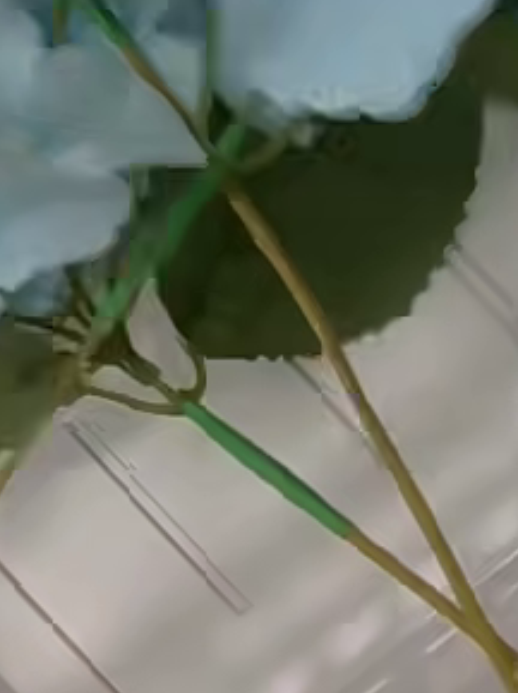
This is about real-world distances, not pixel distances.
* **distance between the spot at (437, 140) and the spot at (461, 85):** 0.6in.
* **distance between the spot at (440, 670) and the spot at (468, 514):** 1.6in.
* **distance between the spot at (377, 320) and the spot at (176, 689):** 4.8in.
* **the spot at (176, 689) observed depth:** 10.8in.
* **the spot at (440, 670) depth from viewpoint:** 9.7in.
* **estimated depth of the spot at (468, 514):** 10.0in.
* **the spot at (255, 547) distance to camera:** 10.4in.
